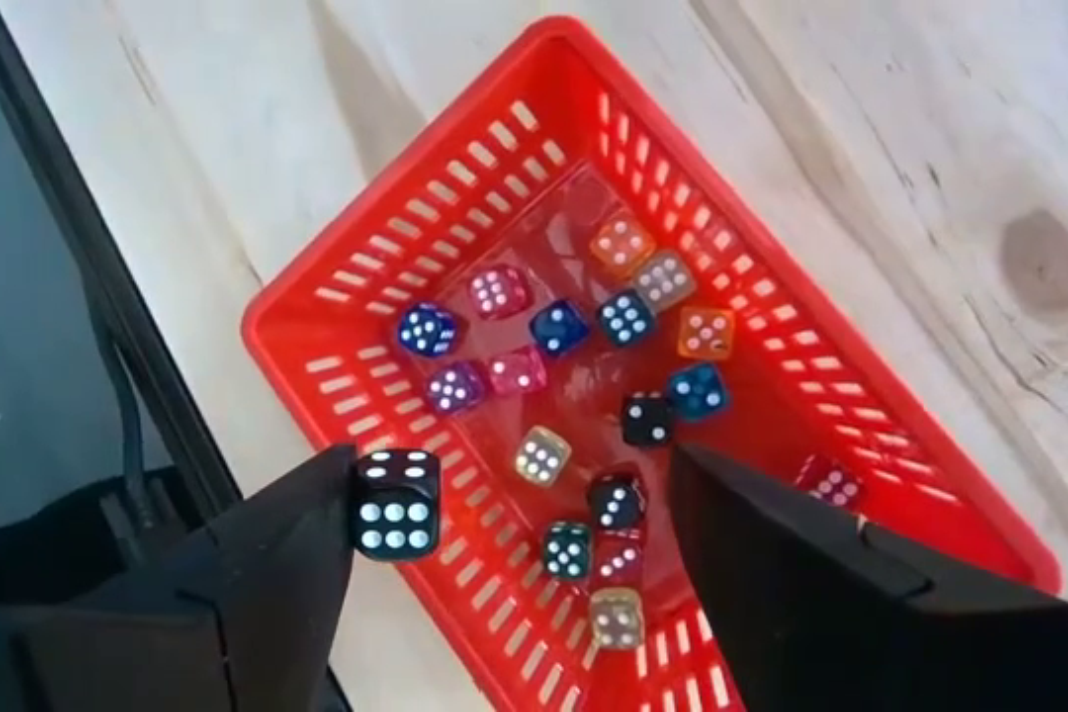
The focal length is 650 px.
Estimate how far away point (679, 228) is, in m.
0.164
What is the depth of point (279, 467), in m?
0.240
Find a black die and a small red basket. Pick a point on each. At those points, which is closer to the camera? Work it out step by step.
Black die: pixel (392, 503), depth: about 10.0 cm
Small red basket: pixel (469, 258), depth: about 20.5 cm
Depths: 10.0 < 20.5
Closer to the camera: black die
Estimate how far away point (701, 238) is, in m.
0.155
